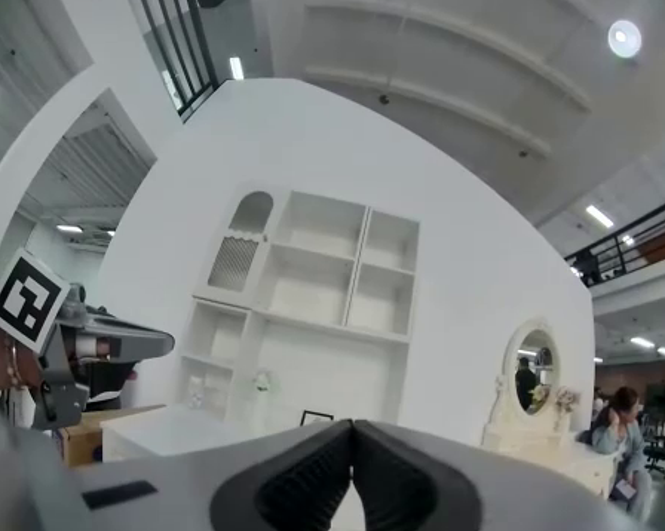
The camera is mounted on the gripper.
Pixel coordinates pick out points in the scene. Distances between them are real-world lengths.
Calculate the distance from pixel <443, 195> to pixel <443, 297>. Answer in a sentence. Going straight from pixel <443, 195> to pixel <443, 297> covers 0.80 m.
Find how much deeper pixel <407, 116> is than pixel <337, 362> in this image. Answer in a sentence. From the camera, pixel <407, 116> is more distant than pixel <337, 362> by 3.11 m.
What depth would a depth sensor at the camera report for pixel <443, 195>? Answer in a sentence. Pixel <443, 195> has a depth from the camera of 1.53 m.
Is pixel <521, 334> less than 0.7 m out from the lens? no
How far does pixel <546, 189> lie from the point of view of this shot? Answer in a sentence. The distance from the camera to pixel <546, 189> is 3.77 m.
